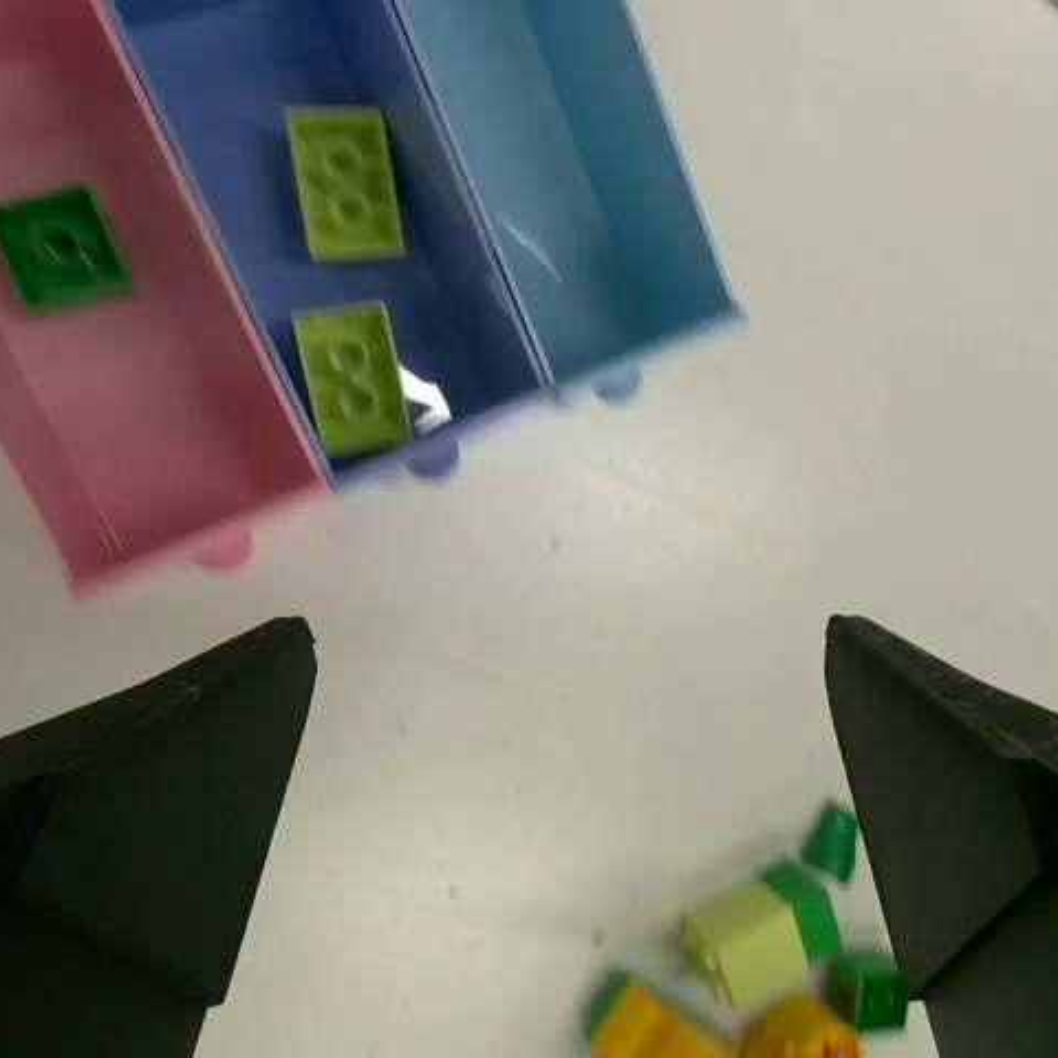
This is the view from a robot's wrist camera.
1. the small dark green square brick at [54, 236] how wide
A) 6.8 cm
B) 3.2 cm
B
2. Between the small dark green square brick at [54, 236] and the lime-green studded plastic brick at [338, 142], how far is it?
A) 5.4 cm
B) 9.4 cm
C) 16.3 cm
B
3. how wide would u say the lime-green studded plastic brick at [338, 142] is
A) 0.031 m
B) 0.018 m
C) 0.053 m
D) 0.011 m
A
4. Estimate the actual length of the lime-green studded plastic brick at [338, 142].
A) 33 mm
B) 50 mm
B
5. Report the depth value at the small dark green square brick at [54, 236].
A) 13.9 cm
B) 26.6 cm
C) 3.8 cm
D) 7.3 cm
B
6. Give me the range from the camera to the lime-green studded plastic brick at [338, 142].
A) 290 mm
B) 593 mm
A
